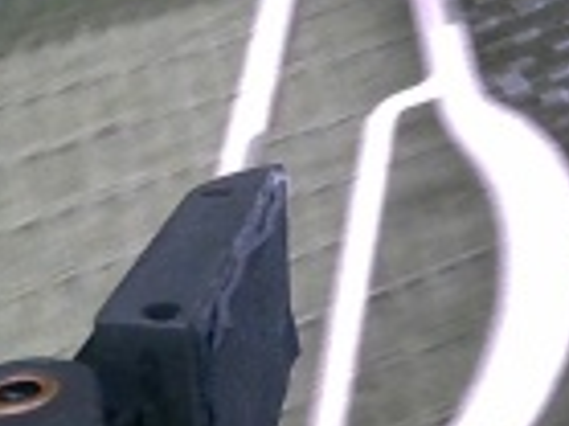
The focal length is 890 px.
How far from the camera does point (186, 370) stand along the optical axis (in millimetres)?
79

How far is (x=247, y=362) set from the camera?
92mm

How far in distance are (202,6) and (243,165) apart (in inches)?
3.20

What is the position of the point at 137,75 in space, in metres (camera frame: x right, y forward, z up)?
(-0.053, 0.351, 0.051)

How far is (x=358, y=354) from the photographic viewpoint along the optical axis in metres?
0.280

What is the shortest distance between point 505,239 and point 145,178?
12.7 centimetres

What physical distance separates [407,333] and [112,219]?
0.108 meters

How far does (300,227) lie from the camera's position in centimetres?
30.9

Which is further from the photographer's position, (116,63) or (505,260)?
(116,63)

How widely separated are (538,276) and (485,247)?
0.021 meters

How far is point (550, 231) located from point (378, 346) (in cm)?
7.4

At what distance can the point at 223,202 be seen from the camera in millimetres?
104

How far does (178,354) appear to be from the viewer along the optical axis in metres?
0.079

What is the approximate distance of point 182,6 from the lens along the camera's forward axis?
0.369m

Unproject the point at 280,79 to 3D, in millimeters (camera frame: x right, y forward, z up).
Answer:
(0, 345, 50)

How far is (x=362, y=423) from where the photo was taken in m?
0.268

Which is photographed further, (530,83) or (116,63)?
(116,63)

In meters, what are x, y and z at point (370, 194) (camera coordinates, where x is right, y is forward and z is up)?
(0.031, 0.314, 0.006)

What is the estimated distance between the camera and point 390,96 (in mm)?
338

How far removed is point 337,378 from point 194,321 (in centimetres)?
20.3
